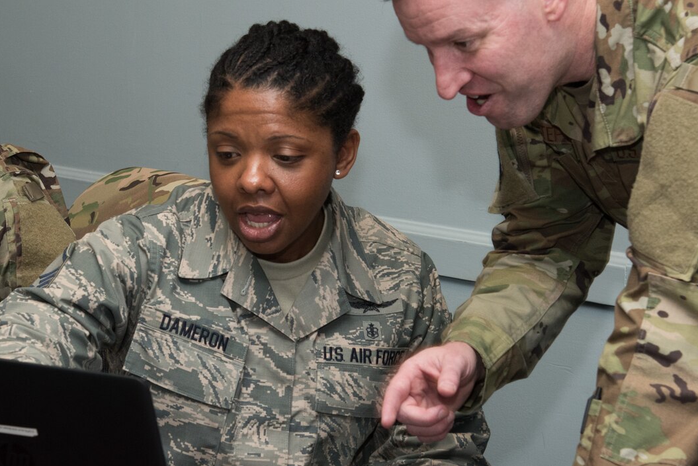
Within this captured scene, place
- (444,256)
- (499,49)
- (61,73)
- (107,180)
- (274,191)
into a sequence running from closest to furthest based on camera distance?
(499,49), (274,191), (107,180), (444,256), (61,73)

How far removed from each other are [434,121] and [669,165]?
57.9 inches

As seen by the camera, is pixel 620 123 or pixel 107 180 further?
pixel 107 180

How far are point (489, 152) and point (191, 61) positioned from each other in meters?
0.86

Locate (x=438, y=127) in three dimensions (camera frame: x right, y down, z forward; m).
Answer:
(0.20, -0.23, 2.73)

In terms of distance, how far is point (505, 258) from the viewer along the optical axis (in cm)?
184

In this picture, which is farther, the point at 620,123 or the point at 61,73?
the point at 61,73

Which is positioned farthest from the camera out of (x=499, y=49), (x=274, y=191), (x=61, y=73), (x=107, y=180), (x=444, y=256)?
(x=61, y=73)

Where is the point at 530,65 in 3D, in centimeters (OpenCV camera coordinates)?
(21, -20, 146)

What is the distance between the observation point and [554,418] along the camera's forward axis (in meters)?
2.70

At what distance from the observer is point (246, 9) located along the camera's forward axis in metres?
2.98

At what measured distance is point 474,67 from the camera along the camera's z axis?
145 centimetres

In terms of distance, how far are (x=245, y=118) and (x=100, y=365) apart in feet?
1.50

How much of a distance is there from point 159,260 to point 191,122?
131cm

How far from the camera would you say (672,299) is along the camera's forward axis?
1267mm

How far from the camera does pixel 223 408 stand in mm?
1796

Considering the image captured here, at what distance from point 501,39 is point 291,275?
0.58 metres

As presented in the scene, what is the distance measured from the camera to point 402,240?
1.96 m

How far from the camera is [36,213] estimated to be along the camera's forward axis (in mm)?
2228

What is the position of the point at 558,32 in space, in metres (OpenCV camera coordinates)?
(0.24, -0.23, 1.47)

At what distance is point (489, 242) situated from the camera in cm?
270

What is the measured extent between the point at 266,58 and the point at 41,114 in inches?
70.3
